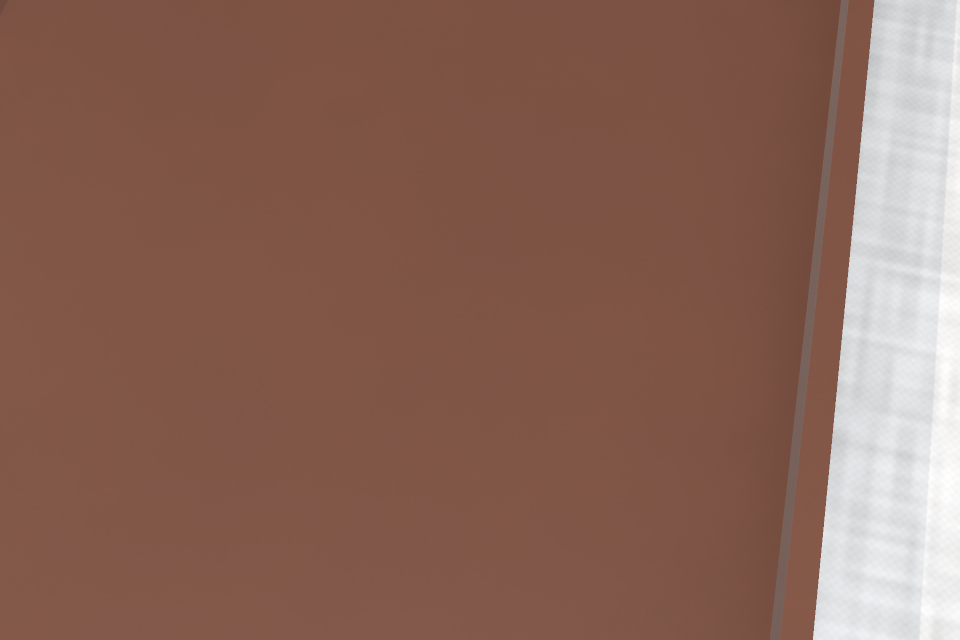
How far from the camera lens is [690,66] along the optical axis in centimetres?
46.2

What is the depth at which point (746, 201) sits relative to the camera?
0.438 metres

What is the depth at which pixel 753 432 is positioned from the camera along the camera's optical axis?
1.312 feet

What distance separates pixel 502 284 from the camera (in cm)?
42.0

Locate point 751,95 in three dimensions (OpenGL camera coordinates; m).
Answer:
(0.071, 0.059, -0.458)

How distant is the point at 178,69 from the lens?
0.453 m

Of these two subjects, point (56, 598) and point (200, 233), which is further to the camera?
point (200, 233)

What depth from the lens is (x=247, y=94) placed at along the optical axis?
449 millimetres

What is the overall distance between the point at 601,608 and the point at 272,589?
0.231ft

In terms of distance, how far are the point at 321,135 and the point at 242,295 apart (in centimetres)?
5.3

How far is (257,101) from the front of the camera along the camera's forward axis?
17.64 inches

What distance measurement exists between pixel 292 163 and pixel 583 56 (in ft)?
0.278

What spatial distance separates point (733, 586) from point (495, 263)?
9.9 cm

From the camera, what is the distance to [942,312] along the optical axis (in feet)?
1.395

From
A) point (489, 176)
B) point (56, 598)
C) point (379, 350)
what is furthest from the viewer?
point (489, 176)

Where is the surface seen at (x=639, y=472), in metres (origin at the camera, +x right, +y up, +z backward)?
(0.036, -0.034, -0.392)

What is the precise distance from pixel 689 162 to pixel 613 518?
105 mm

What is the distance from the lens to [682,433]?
1.308ft

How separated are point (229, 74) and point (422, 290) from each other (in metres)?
0.084

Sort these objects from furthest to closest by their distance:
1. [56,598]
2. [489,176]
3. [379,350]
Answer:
[489,176] → [379,350] → [56,598]

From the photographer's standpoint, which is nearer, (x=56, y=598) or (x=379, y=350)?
(x=56, y=598)

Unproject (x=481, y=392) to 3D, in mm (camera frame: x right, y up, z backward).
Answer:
(0, -17, -402)

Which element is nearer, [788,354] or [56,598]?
[56,598]
